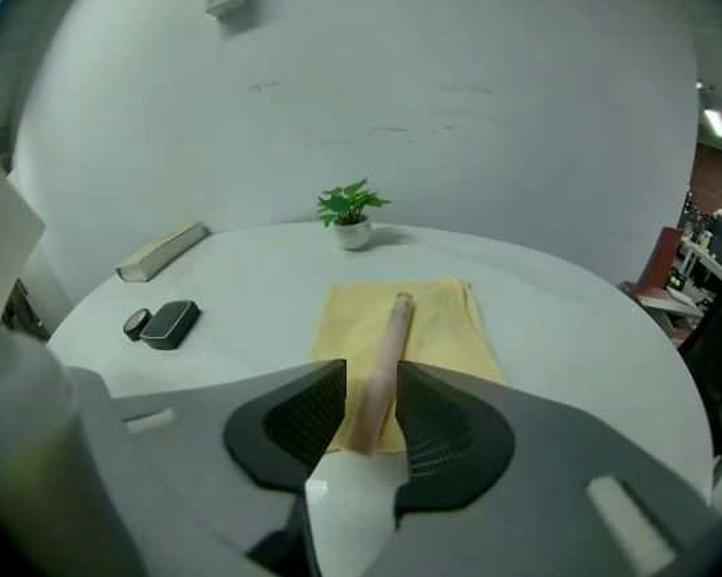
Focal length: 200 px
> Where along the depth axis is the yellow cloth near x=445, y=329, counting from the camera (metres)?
0.154m
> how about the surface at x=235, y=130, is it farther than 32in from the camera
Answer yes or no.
No
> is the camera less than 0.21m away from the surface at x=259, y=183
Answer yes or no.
No
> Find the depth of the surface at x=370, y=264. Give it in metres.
0.268m
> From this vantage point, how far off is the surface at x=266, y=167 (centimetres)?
38.3cm
